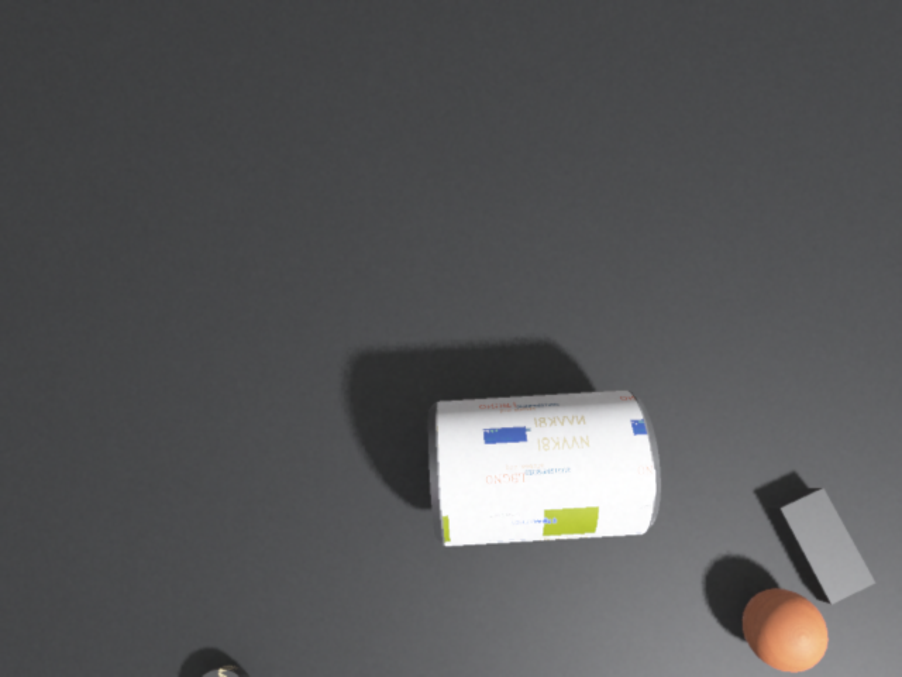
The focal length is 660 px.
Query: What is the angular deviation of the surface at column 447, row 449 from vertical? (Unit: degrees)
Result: 75°
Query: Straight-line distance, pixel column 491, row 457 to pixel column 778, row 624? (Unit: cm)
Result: 17.0 cm
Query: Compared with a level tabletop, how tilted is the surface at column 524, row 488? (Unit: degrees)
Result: 17°
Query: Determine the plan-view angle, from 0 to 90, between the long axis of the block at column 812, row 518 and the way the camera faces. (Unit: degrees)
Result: 21°
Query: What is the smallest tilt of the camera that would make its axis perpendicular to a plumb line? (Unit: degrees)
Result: 77°
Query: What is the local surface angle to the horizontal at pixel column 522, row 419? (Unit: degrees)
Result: 38°
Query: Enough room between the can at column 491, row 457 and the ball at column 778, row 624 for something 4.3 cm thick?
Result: yes
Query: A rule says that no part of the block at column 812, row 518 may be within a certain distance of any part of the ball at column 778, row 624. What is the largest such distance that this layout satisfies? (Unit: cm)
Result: 1.2 cm
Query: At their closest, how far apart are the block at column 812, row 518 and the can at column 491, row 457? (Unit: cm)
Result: 8.0 cm
